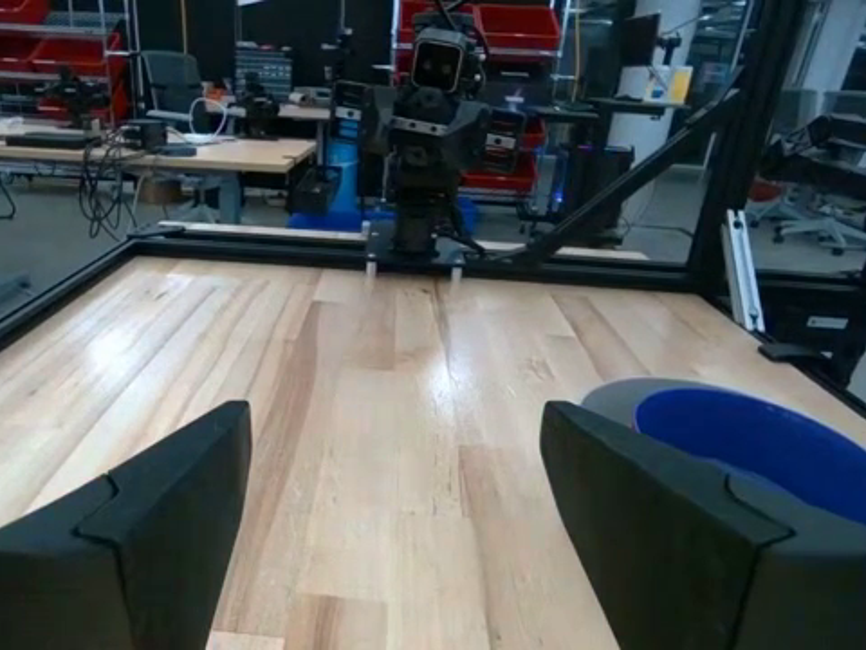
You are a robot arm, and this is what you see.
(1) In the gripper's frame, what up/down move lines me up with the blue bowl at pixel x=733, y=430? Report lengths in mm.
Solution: Move the gripper 123 mm down.
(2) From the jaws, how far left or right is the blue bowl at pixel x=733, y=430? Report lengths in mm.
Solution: Probably 225 mm to the right.
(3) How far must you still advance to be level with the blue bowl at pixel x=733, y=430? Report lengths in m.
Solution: Estimated 0.216 m.
